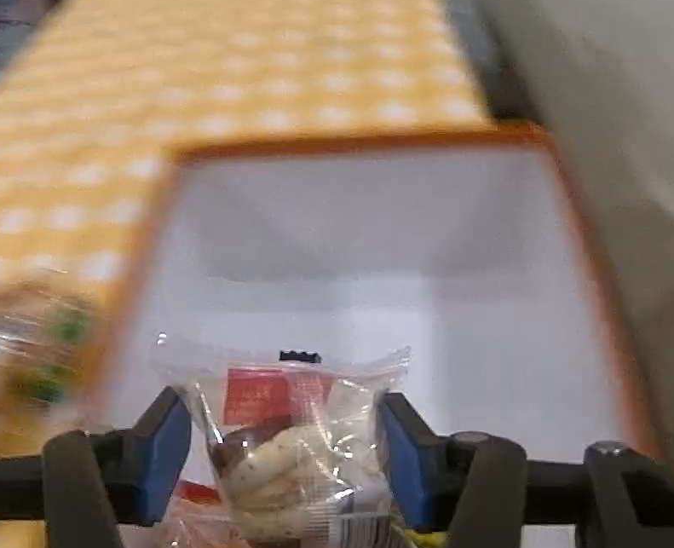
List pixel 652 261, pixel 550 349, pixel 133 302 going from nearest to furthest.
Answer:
pixel 133 302 < pixel 550 349 < pixel 652 261

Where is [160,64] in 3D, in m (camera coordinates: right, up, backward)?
(-0.203, 0.244, -0.696)

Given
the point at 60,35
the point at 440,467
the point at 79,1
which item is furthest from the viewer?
the point at 79,1

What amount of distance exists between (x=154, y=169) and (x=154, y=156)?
0.021m

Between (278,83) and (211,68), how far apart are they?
9.4cm

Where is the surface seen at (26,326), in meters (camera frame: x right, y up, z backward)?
(-0.190, -0.034, -0.360)

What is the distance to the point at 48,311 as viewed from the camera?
1.230ft

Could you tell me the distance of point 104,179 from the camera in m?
0.542

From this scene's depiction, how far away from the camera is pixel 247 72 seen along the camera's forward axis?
65.3 centimetres

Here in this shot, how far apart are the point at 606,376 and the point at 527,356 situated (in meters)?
0.126

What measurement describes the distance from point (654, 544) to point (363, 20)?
29.14 inches

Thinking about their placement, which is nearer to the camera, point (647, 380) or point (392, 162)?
point (392, 162)

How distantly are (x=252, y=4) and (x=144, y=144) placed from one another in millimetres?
333

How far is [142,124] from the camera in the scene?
603 millimetres

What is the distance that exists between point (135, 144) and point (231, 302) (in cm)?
24.4

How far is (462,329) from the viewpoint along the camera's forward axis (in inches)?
15.21

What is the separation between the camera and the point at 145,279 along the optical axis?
0.312 meters

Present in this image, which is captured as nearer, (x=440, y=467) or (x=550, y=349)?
(x=440, y=467)

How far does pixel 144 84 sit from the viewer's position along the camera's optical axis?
66.3 centimetres

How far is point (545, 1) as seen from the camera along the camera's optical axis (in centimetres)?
85.2

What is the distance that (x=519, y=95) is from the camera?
0.999 meters

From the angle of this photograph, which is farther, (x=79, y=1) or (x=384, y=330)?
(x=79, y=1)

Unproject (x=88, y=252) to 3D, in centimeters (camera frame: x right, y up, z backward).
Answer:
(-19.4, 1.6, -47.3)
